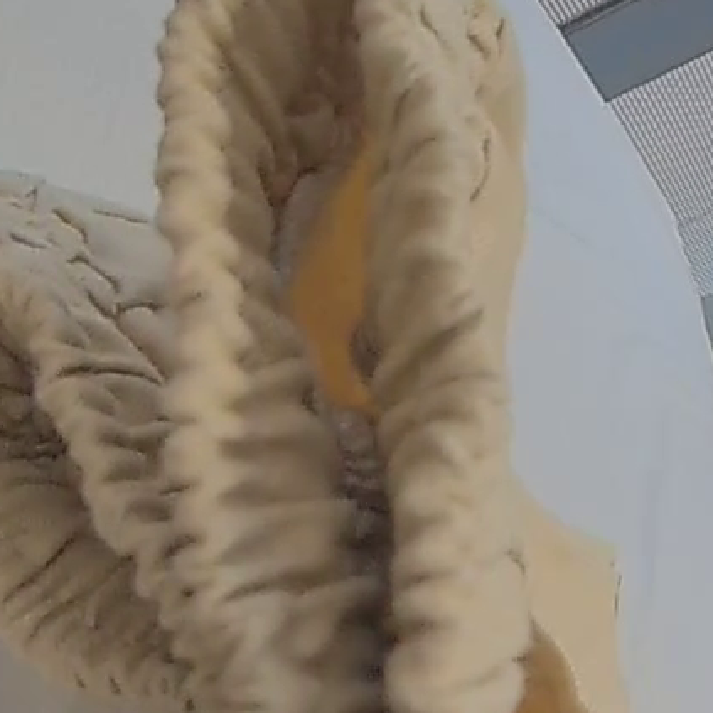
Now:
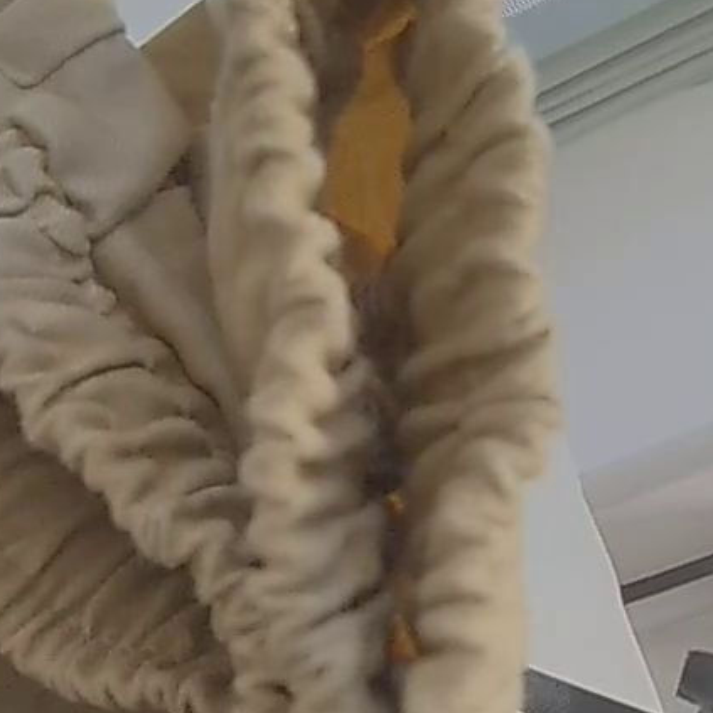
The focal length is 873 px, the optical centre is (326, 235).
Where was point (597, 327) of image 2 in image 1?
out of view
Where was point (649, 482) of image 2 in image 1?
out of view
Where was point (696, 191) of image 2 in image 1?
out of view
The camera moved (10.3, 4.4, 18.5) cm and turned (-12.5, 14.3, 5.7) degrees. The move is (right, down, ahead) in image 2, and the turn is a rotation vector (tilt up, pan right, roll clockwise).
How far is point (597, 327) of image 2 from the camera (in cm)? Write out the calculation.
Same point in image 1: out of view, so can't triangulate
Depth ~ 192.5 cm
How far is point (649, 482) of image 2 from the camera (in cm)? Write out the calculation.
Same point in image 1: out of view, so can't triangulate
Depth ~ 210.6 cm
